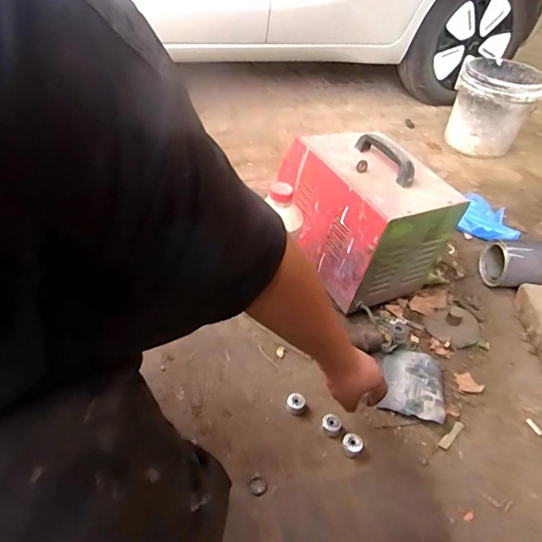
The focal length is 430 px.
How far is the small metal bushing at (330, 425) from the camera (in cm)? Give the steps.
Edge pixels: (331, 413), (331, 437)
Real span ≈ 3.7 cm
Apparent span = 437 - 413 = 24 px
Distance from the camera = focal length · real span / apparent span = 430 · 3.7 / 24 = 66.3 cm
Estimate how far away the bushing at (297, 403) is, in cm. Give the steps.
Edge pixels: (296, 392), (296, 415)
Real span ≈ 3.8 cm
Apparent span = 415 - 392 = 23 px
Distance from the camera = focal length · real span / apparent span = 430 · 3.8 / 23 = 71.0 cm
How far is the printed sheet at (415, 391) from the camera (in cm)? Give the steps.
Edge pixels: (411, 350), (411, 416)
Real span ≈ 11.8 cm
Apparent span = 416 - 350 = 66 px
Distance from the camera = focal length · real span / apparent span = 430 · 11.8 / 66 = 76.9 cm
